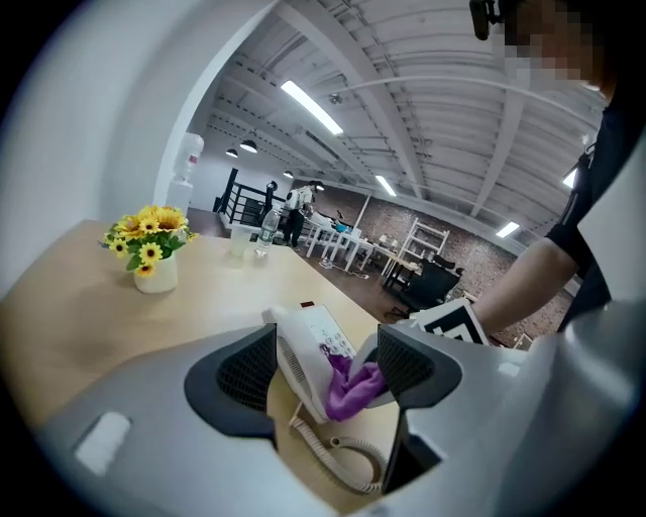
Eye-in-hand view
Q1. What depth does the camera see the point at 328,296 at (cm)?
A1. 56.4

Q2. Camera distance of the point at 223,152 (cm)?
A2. 396.6

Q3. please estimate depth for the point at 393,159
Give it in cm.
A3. 311.0

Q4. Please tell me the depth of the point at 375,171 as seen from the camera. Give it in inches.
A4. 166.3

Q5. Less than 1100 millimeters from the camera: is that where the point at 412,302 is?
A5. no

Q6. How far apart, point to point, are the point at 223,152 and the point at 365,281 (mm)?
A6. 5896

